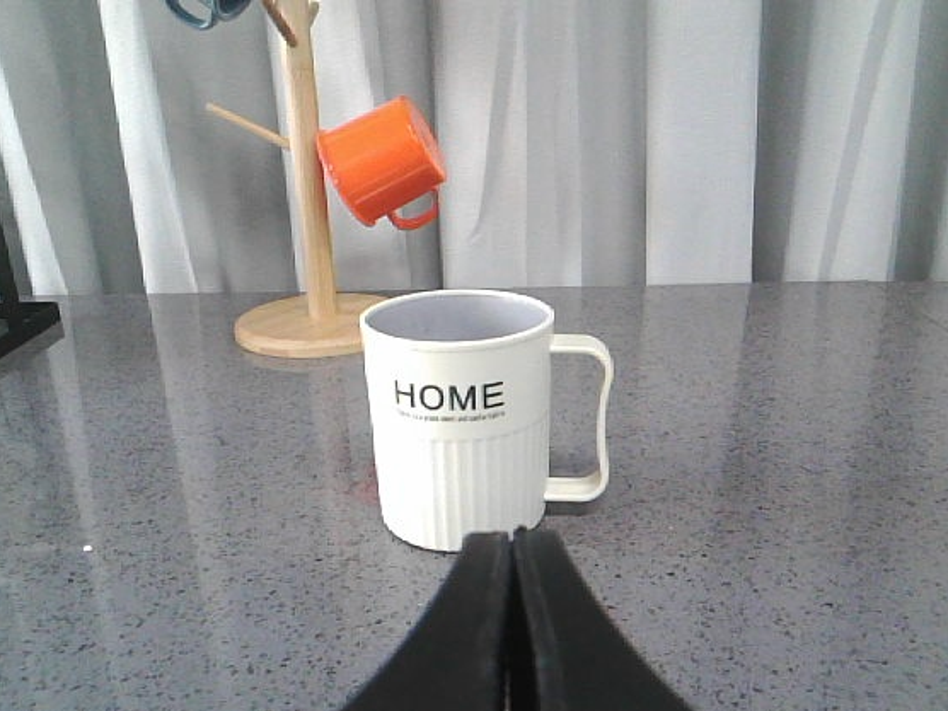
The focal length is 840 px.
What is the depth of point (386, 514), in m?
0.371
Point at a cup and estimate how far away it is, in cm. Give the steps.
Location: (382, 157)
Endpoints: (340, 192), (436, 149)
Size in the image = sqrt((436 - 340)^2 + (192 - 149)^2) = 105 px
Physical size ≈ 7.4 cm
Depth = focal length * physical size / size in the image = 840 * 7.4 / 105 = 59.2 cm
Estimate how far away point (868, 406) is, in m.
0.498
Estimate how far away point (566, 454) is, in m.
0.445
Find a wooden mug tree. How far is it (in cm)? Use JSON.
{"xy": [314, 324], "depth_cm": 62.8}
